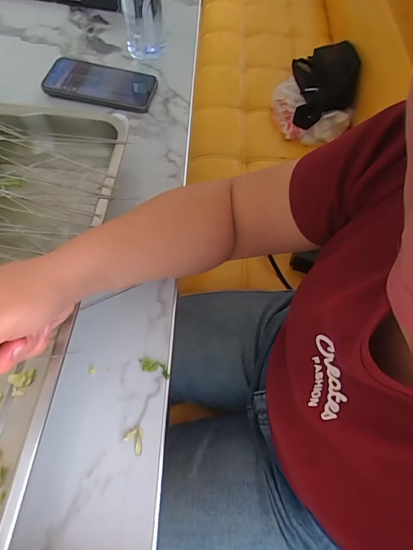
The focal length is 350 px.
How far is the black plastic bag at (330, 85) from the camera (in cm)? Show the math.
Edges: (348, 41), (296, 126)
Physical size ≈ 25.8 cm
Size in pixels = √((348 - 296)² + (126 - 41)²) = 100 px
Distance from the camera = focal length · physical size / size in pixels = 350 · 25.8 / 100 = 90.3 cm
